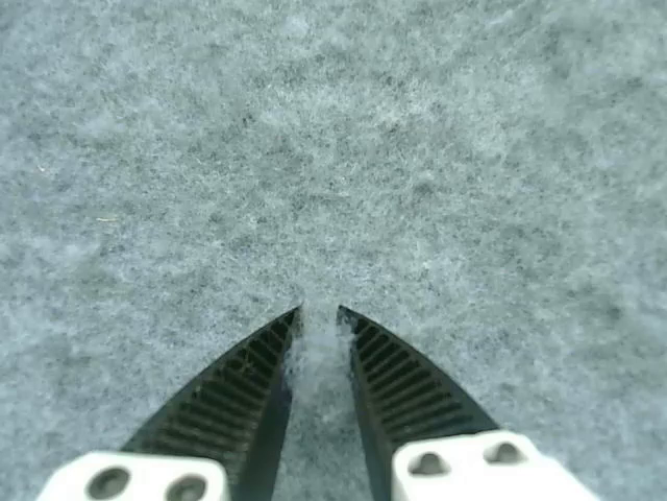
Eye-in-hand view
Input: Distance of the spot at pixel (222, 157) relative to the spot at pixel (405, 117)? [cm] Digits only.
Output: 5.3
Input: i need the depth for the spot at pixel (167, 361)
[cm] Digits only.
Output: 13.4
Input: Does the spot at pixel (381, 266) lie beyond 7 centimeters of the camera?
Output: Yes
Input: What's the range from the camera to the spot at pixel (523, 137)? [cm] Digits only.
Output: 12.8
